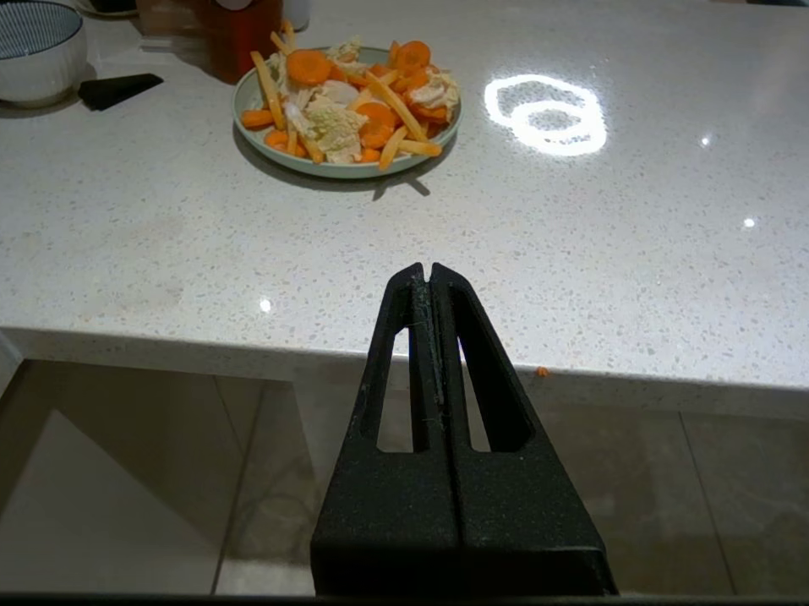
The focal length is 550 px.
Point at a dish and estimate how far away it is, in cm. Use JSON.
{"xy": [351, 115], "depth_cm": 43.4}
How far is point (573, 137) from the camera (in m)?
0.501
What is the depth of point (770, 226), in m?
0.427
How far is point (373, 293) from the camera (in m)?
0.368
